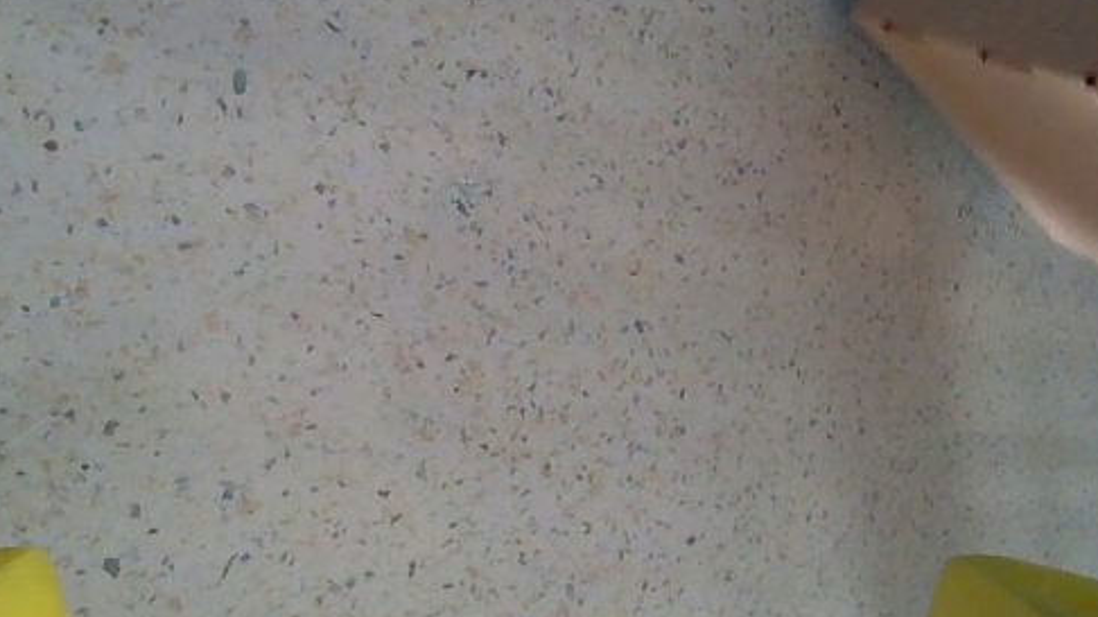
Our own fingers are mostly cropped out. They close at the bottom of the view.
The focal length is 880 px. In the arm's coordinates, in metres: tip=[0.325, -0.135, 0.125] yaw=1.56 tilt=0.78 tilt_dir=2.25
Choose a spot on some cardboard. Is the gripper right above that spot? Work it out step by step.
Cardboard: pixel (1051, 39)
Where the gripper would land: (167, 430)
Error right in the picture ≈ 0.200 m
Error up in the picture ≈ 0.095 m
Picture right, in the arm's axes = (cos(yaw), sin(yaw)) = (cos(1.56), sin(1.56)) = (0.011, 1.000)
Picture up, in the arm's axes = (-sin(yaw), cos(yaw)) = (-1.000, 0.011)
Move = error right × picture right + error up × picture up = 0.200 × (0.011, 1.000) + 0.095 × (-1.000, 0.011) = (-0.093, 0.201) m
New position = tip + move = (0.325, -0.135) + (-0.093, 0.201) = (0.232, 0.066) m
Distance to move = √((-0.093)² + 0.201²) = 0.221 m
Lined up (within 0.02 m)? 0.221 ≥ 0.02, so no
